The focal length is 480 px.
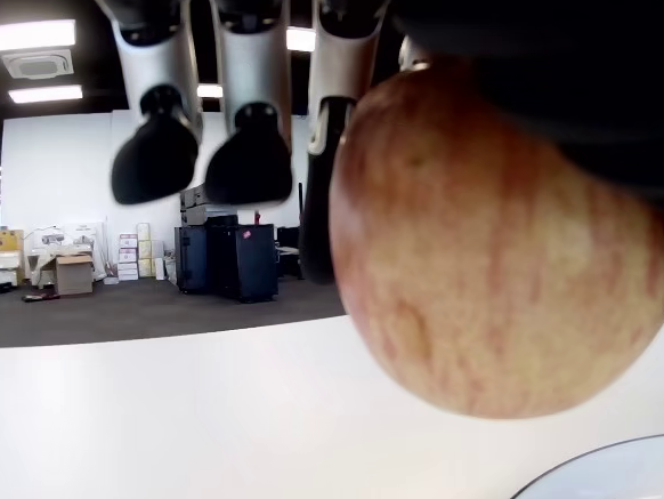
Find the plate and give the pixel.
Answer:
(607, 483)

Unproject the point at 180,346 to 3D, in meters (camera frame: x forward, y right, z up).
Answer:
(0.531, -0.177, -0.113)

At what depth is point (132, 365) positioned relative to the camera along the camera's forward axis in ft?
1.477

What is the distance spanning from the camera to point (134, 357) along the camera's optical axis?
47.7 cm

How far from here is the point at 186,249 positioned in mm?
4695

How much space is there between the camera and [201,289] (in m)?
4.823

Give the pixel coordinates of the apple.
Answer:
(493, 250)

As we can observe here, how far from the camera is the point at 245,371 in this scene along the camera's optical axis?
448 mm

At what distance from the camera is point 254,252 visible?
14.527 ft

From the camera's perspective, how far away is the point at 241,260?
4363mm

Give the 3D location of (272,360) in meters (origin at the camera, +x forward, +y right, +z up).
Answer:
(0.493, -0.063, -0.116)

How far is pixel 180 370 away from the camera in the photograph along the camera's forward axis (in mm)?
443
